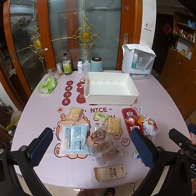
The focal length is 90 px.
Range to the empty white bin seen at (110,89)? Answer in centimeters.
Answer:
About 66.7 centimeters
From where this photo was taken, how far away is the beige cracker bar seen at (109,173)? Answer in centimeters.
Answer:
About 27.6 centimeters
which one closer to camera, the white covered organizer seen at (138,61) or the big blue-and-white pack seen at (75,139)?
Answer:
The big blue-and-white pack
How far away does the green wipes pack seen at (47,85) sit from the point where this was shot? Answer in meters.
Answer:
About 0.610 meters
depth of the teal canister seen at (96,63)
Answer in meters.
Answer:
About 0.733 meters
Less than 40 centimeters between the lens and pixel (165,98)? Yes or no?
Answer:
No
